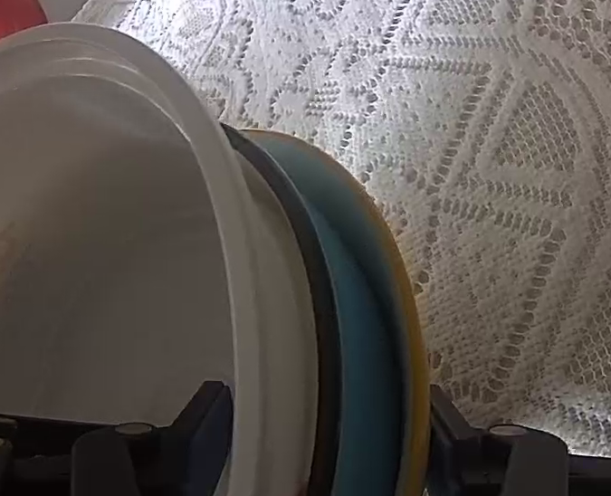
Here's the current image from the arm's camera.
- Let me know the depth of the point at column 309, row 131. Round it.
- ~26 cm
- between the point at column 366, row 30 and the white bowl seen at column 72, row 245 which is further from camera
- The point at column 366, row 30
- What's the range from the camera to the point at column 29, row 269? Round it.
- ~16 cm
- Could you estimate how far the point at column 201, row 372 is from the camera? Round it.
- ~15 cm
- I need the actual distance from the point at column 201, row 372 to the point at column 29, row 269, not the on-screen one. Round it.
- ~5 cm
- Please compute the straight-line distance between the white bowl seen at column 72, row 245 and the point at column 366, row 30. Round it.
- ~16 cm
